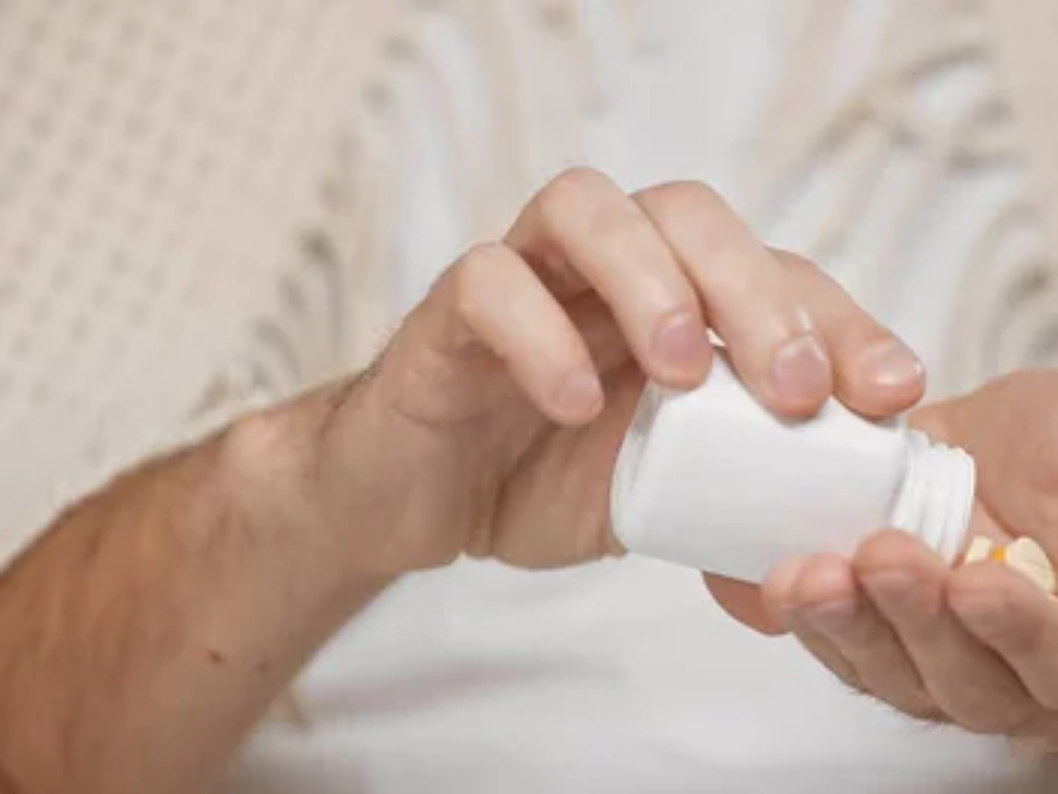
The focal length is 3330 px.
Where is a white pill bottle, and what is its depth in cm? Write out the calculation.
Position in the image: (776, 482)
Edges: (614, 473), (972, 491)
Size in pixels = √((972 - 614)² + (491 - 473)²) = 358 px
Physical size ≈ 8.3 cm
Distance from the camera = focal length · physical size / size in pixels = 3330 · 8.3 / 358 = 77.2 cm
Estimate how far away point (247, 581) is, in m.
0.933
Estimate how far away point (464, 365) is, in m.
0.834
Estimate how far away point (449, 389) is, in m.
0.839
